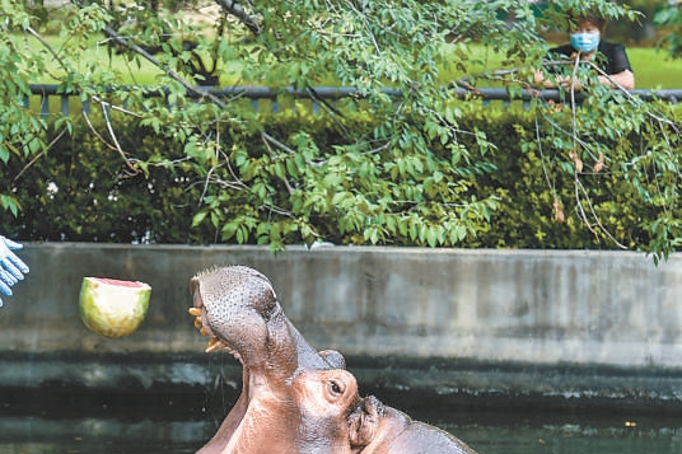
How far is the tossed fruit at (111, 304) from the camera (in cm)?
1420.3
